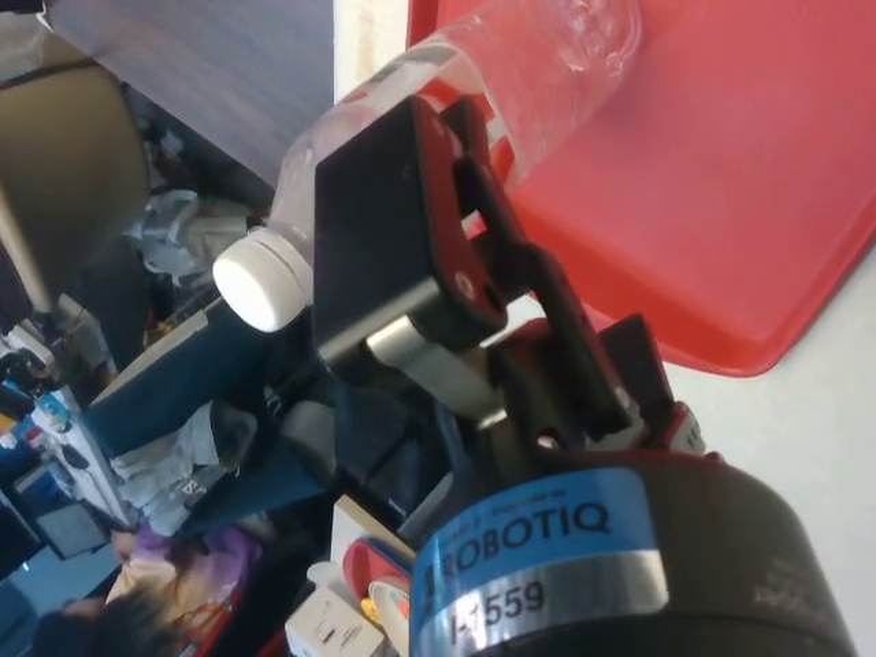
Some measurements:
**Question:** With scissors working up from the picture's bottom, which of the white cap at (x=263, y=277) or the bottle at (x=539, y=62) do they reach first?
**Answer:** the white cap

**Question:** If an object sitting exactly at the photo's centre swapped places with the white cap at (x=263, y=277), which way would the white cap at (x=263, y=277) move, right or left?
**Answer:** right

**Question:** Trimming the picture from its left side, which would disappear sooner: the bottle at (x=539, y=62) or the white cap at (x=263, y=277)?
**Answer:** the white cap

